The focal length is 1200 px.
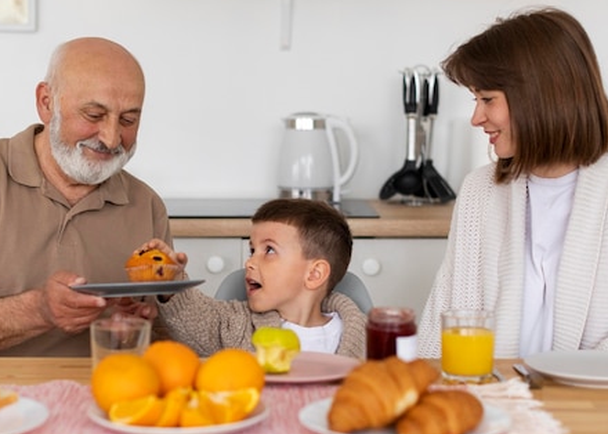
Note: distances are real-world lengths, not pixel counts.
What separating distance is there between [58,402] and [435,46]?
2.39 meters

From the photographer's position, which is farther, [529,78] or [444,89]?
[444,89]

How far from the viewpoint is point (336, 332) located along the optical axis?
2.30 m

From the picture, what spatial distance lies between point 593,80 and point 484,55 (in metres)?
0.22

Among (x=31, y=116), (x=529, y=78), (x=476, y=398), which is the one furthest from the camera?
(x=31, y=116)

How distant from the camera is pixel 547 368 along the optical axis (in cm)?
173

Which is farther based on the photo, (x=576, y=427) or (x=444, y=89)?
(x=444, y=89)

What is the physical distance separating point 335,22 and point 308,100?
0.82ft

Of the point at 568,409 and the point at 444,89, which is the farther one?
the point at 444,89

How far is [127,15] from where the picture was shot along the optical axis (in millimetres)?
3654

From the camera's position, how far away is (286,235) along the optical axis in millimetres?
2358

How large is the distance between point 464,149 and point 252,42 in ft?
2.41

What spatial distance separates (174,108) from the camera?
12.1 feet

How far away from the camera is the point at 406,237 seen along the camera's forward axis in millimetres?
3179

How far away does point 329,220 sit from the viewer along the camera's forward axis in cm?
239

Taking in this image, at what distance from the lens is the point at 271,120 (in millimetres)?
3708

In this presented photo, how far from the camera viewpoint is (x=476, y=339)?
1.66 metres

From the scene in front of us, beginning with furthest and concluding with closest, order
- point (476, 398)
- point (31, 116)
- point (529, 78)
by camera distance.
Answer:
point (31, 116)
point (529, 78)
point (476, 398)

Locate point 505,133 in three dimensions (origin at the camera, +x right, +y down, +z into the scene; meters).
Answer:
(0.40, -0.17, 2.40)

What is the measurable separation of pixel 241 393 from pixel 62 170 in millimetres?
1052

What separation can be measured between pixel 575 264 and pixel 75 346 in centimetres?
98

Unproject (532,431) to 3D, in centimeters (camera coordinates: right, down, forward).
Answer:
(28, 26, 145)

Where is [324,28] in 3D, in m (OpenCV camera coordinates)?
(0.06, -0.58, 3.69)
